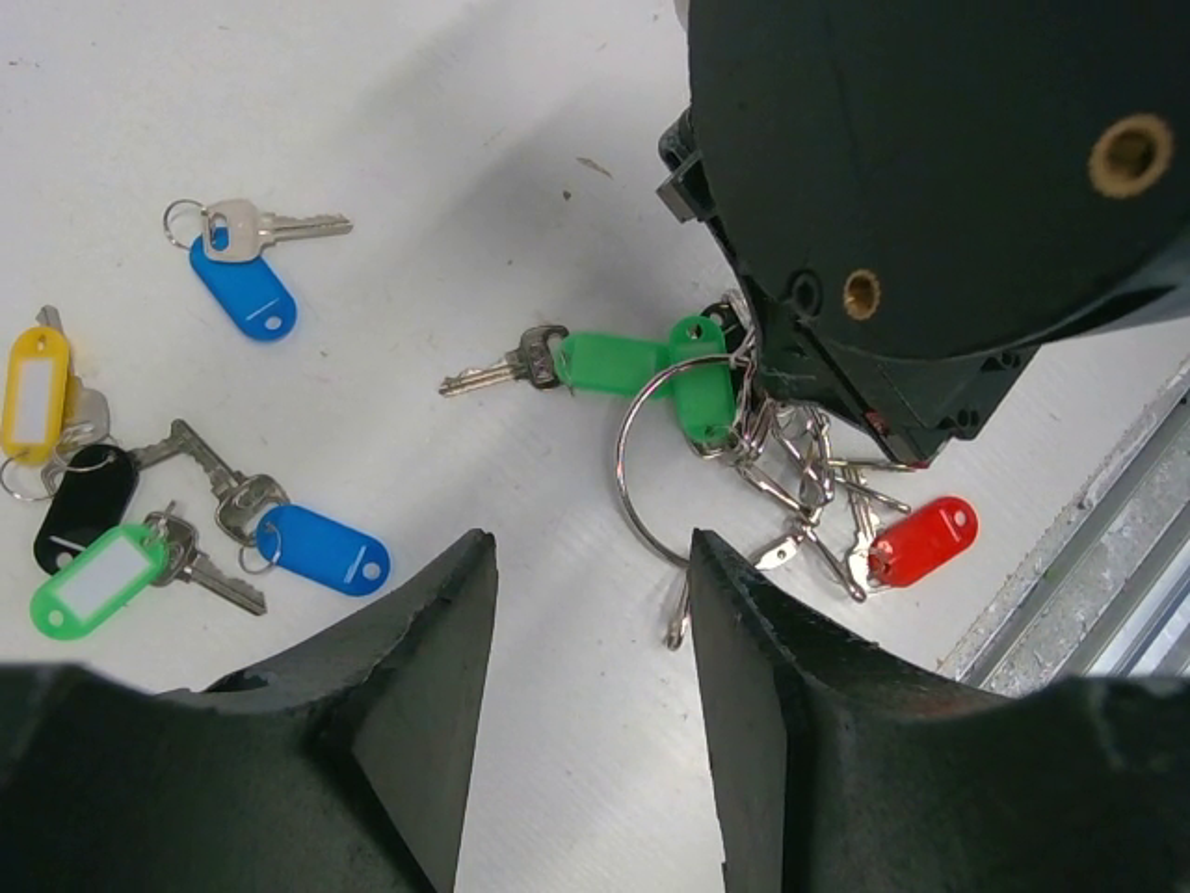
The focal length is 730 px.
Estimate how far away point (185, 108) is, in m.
0.273
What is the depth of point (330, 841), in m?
0.064
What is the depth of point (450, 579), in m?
0.110
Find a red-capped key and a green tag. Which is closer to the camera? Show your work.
Red-capped key: pixel (915, 547), depth ≈ 28.1 cm
Green tag: pixel (125, 559), depth ≈ 25.0 cm
Depths: 25.0 < 28.1
Closer: green tag
